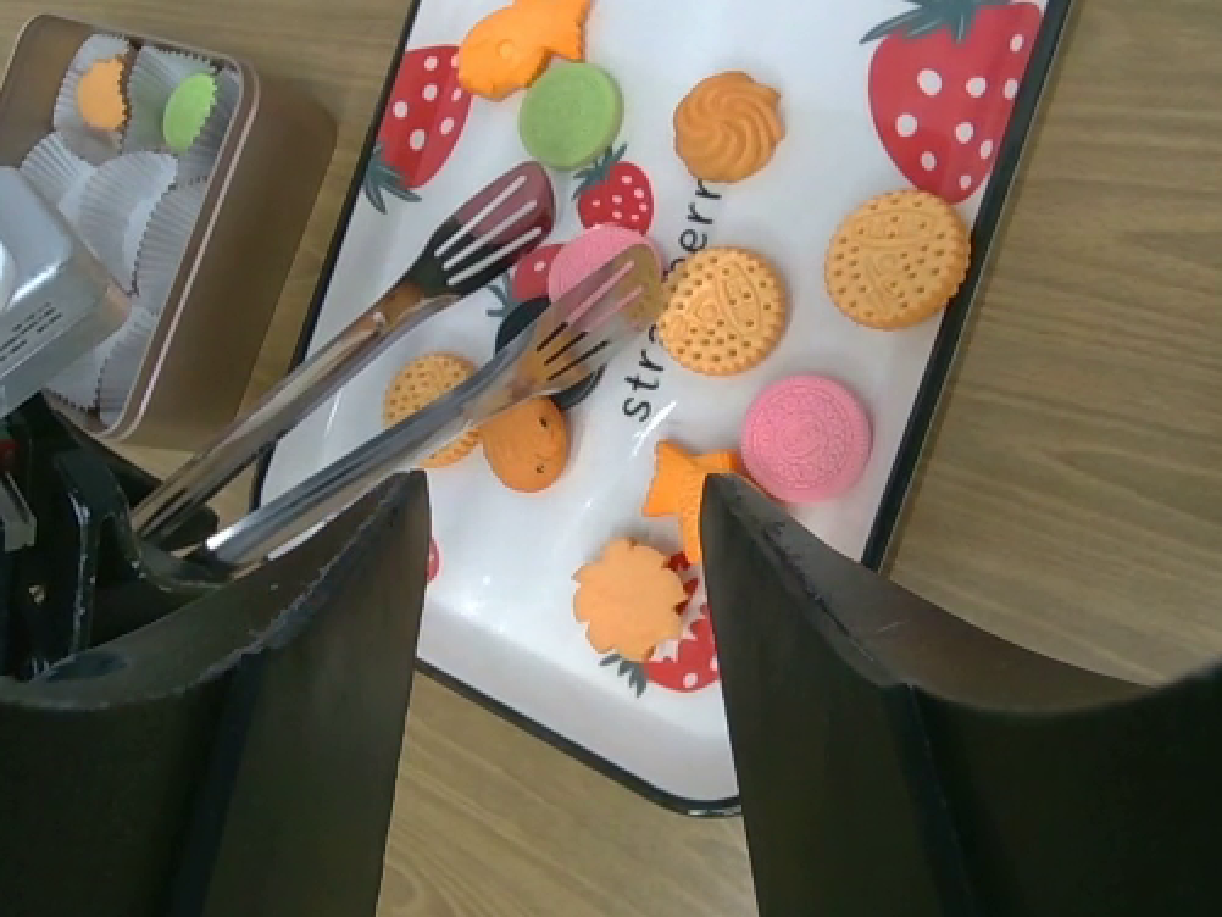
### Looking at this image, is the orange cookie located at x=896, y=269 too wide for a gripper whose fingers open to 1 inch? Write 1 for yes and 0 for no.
1

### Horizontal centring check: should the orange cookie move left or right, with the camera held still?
left

